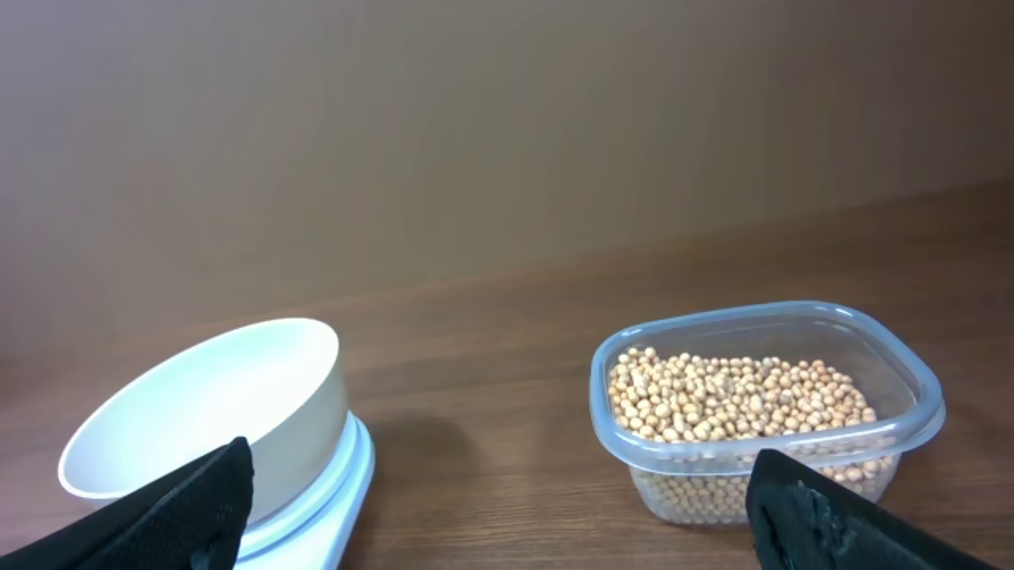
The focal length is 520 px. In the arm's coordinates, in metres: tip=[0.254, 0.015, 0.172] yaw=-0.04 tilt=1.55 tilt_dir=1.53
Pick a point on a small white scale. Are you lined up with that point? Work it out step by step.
Small white scale: at (325, 499)
Spot straight below the gripper: below the picture
Gap right in the picture ≈ -0.149 m
Gap up in the picture ≈ 0.157 m
Picture right, in the arm's axes = (cos(yaw), sin(yaw)) = (cos(-0.04), sin(-0.04)) = (0.999, -0.040)
Picture up, in the arm's axes = (-sin(yaw), cos(yaw)) = (0.040, 0.999)
Move = gap right × picture right + gap up × picture up = -0.149 × (0.999, -0.040) + 0.157 × (0.040, 0.999) = (-0.143, 0.163) m
Goal = tip + move = (0.254, 0.015) + (-0.143, 0.163) = (0.111, 0.178) m
Length of the move = √((-0.143)² + 0.163²) = 0.217 m
Lined up (within 0.02 m)? 0.217 ≥ 0.02, so no
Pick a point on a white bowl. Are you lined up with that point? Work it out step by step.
White bowl: at (222, 414)
Spot straight below the gripper: below the picture
Gap right in the picture ≈ -0.250 m
Gap up in the picture ≈ 0.235 m
Picture right, in the arm's axes = (cos(yaw), sin(yaw)) = (cos(-0.04), sin(-0.04)) = (0.999, -0.040)
Picture up, in the arm's axes = (-sin(yaw), cos(yaw)) = (0.040, 0.999)
Move = gap right × picture right + gap up × picture up = -0.250 × (0.999, -0.040) + 0.235 × (0.040, 0.999) = (-0.240, 0.245) m
Goal = tip + move = (0.254, 0.015) + (-0.240, 0.245) = (0.014, 0.260) m
Length of the move = √((-0.240)² + 0.245²) = 0.343 m
Lined up (within 0.02 m)? 0.343 ≥ 0.02, so no
